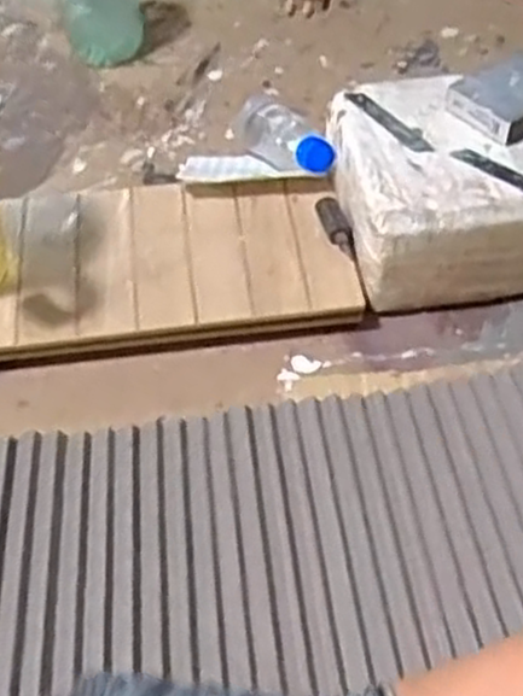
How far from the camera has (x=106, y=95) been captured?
3.231 ft

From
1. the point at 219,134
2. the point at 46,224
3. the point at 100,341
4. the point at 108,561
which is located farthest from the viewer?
the point at 219,134

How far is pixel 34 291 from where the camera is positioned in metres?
0.758

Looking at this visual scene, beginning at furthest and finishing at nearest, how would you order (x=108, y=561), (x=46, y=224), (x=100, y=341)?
(x=46, y=224)
(x=100, y=341)
(x=108, y=561)

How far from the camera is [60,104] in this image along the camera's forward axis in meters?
1.008

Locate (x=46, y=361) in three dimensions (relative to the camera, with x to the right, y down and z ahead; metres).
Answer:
(-0.165, 0.010, 0.746)

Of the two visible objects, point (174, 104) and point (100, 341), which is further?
point (174, 104)

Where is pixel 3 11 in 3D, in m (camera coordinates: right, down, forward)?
(-0.290, -0.381, 1.086)

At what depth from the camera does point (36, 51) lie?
40.69 inches

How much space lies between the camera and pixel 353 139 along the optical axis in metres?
0.777

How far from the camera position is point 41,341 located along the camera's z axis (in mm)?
728

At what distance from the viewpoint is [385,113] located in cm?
80.3

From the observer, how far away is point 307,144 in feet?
2.705

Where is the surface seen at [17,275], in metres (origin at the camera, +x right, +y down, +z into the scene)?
(-0.192, -0.058, 0.767)

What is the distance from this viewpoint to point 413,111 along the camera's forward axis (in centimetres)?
80.4

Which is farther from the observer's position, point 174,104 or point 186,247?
point 174,104

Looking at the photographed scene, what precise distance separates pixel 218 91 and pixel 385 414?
0.553 m

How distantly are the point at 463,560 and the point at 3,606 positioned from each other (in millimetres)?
244

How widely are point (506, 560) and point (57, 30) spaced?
802 mm

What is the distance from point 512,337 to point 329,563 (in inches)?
13.24

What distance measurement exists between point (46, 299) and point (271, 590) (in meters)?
0.347

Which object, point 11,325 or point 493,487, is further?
point 11,325

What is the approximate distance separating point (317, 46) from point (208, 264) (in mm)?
405
